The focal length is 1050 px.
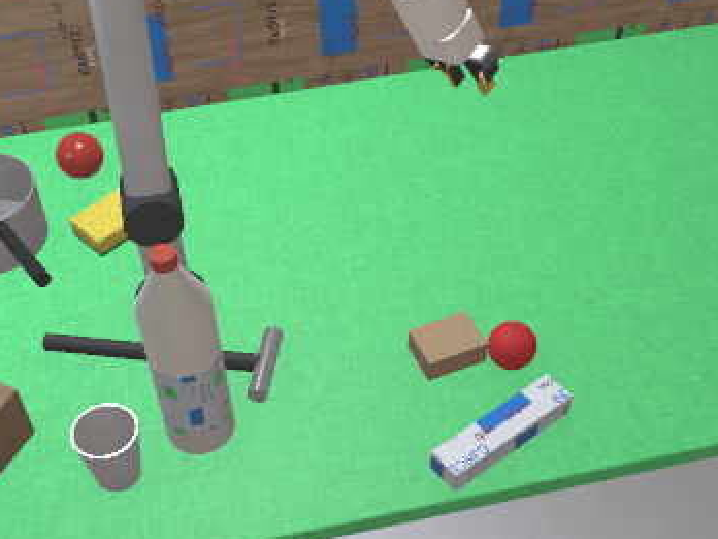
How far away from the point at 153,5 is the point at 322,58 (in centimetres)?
30.0

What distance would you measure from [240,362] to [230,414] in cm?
10.0

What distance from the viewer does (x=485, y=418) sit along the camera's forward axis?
1296 mm

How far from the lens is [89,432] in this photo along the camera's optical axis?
1261 mm

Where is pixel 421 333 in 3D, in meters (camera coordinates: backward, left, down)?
(-1.395, -0.084, 0.085)

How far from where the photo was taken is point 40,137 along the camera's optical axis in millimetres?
1765

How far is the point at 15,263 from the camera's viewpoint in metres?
1.542

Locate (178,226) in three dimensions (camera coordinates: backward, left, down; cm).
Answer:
(-132.9, 22.8, -5.4)

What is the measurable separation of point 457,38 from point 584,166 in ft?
1.727

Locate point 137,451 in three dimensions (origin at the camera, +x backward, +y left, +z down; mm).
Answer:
(-1241, 266, 218)

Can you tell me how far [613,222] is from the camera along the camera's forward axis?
159.3 cm

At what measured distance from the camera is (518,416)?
4.255ft

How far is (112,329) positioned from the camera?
1459 mm

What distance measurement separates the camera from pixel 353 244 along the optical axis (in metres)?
1.570

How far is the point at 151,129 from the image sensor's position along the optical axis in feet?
4.066
